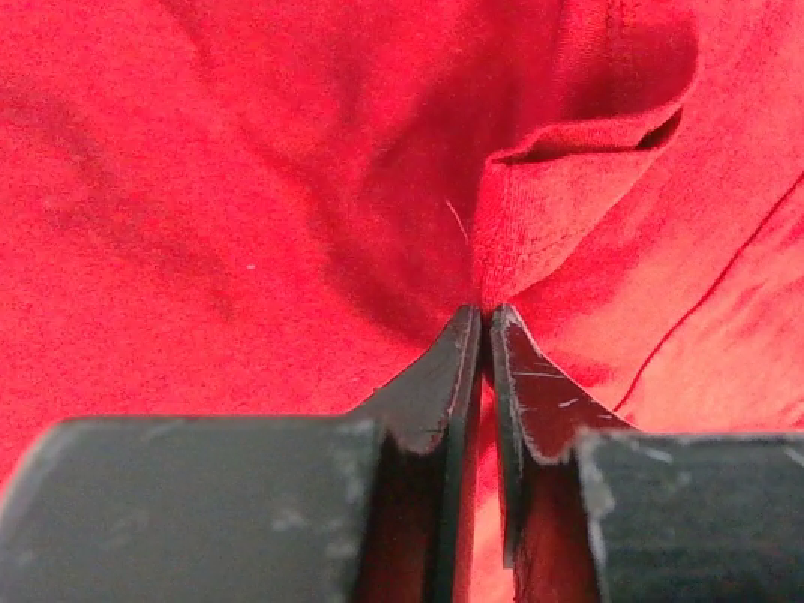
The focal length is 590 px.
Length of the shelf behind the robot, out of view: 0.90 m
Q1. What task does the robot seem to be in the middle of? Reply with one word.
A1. Folding

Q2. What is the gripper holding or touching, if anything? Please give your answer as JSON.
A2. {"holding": "red fabric"}

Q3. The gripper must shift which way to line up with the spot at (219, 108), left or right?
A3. Going by the photo, left.

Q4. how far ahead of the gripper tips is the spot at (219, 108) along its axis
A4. The spot at (219, 108) is 1.3 in ahead.

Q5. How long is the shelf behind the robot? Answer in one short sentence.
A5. The shelf behind the robot is 0.90 m long.

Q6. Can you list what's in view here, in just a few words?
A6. Red fabric, dark gripper fingers

